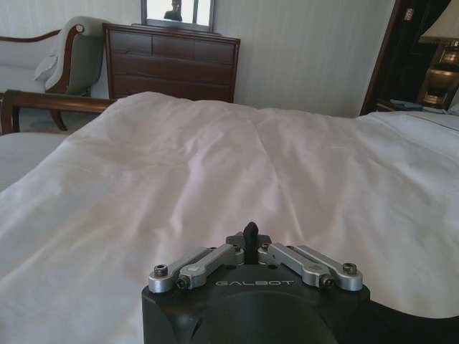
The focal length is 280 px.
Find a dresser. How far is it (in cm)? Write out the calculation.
Pixel: (173, 68)
Edge pixels: (106, 61), (236, 65)
Size in pixels = √((236 - 106)² + (65 - 61)²) = 130 px
Physical size ≈ 114.5 cm
Distance = focal length × physical size / size in pixels = 280 × 114.5 / 130 = 246.6 cm
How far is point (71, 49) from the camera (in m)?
2.158
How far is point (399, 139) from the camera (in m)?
0.997
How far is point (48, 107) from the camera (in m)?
1.165
